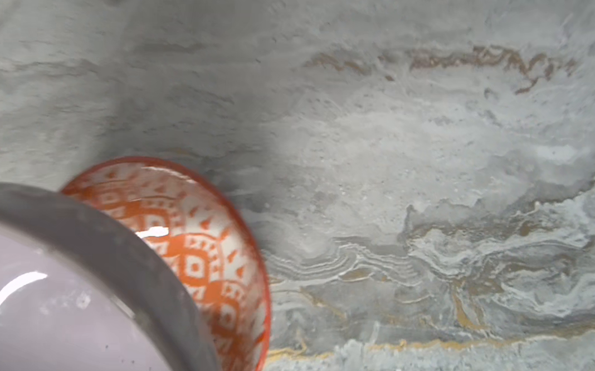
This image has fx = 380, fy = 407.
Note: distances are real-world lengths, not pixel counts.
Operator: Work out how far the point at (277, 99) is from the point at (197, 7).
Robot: Approx. 0.070 m.
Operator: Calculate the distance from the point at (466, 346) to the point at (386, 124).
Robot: Approx. 0.111 m.
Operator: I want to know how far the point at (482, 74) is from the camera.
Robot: Approx. 0.210 m.
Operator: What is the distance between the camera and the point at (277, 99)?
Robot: Approx. 0.210 m.
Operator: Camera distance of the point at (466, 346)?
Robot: Approx. 0.208 m.
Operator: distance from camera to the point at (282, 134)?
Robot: Approx. 0.210 m.
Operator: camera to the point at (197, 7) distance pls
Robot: Approx. 0.211 m.
